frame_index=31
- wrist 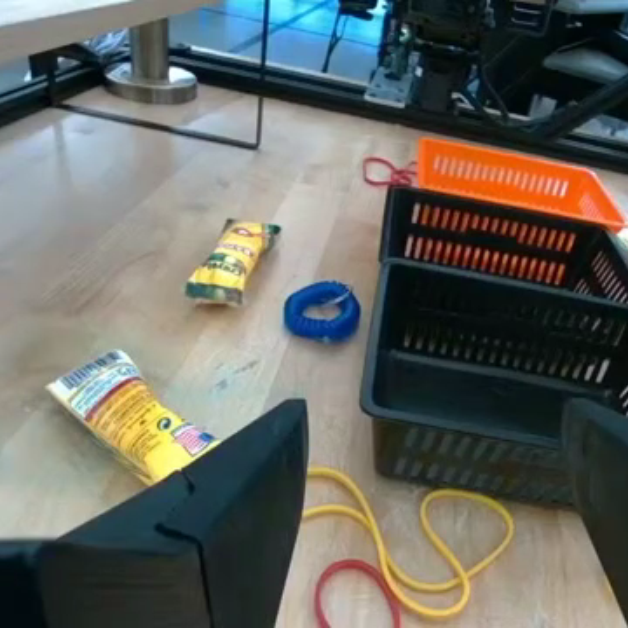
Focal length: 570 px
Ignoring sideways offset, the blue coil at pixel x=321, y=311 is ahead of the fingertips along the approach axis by 22.8 cm.
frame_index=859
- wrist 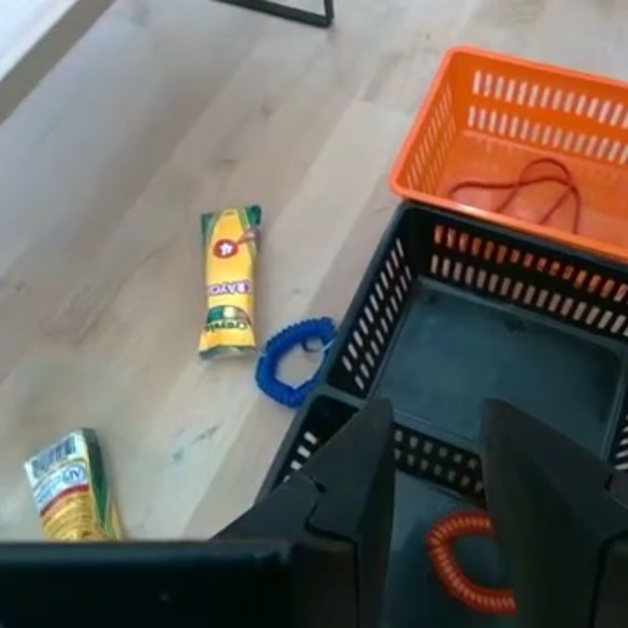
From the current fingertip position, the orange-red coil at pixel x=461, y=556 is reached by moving 2.7 cm to the right, 14.1 cm down and 11.6 cm forward.
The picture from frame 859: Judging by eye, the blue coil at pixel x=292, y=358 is 31.6 cm from the camera.
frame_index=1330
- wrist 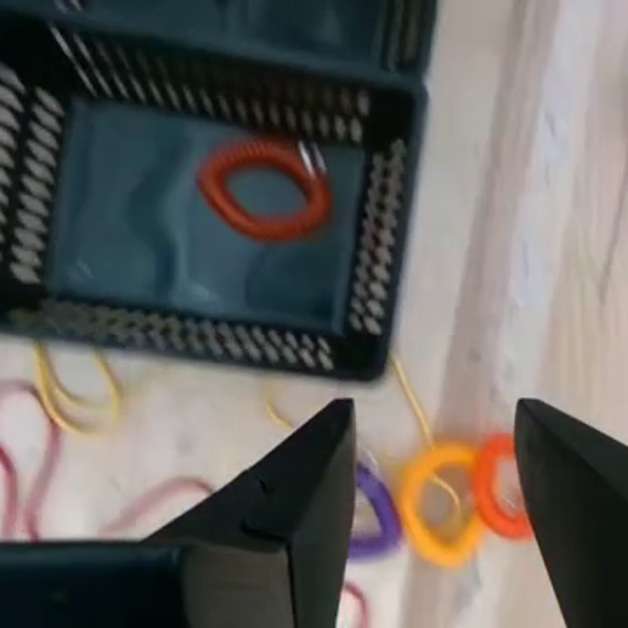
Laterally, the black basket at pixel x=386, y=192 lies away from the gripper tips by 0.9 cm to the left.
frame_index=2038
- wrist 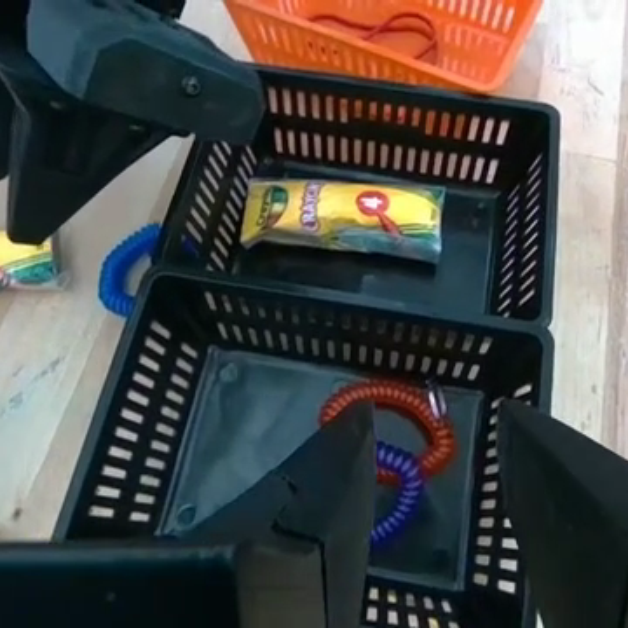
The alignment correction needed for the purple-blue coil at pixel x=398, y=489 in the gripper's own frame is 0.3 cm to the left and 8.7 cm down.
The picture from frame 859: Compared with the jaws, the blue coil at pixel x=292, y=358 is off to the left.
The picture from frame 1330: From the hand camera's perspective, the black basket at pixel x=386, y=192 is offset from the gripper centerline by 2.6 cm up.
